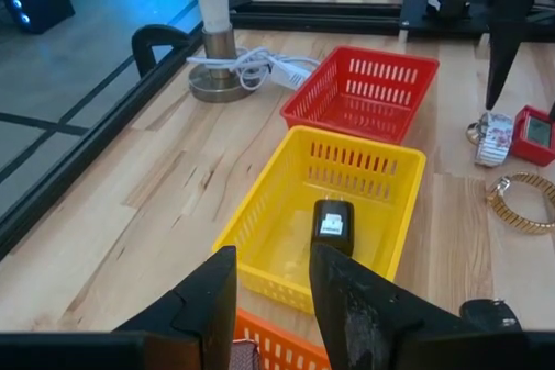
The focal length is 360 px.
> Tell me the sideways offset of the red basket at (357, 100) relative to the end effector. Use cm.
right: 12.5
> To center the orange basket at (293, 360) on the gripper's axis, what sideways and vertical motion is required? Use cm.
right: 1.8 / down: 10.1
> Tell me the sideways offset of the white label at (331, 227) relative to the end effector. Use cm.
right: 5.5
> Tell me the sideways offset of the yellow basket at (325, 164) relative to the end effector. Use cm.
right: 6.2
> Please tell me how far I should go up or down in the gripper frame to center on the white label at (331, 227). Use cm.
down: 5.6
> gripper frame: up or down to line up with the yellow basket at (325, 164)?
down
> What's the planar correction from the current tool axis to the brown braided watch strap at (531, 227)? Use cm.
right: 21.8 / down: 6.2
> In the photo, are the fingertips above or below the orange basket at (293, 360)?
above
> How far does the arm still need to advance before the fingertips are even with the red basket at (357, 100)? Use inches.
13.7
